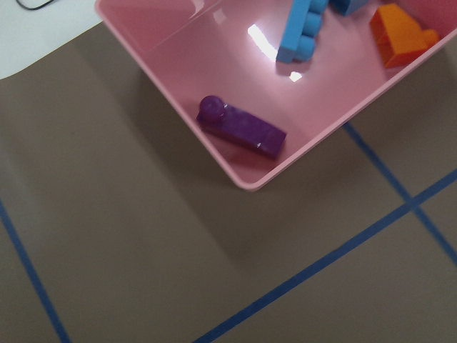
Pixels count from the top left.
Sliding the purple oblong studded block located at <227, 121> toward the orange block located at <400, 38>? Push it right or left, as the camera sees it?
right
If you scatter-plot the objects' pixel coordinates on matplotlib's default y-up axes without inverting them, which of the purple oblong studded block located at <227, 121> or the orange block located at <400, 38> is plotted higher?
the purple oblong studded block
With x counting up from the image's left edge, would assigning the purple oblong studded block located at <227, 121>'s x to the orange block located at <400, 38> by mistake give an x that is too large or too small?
too small
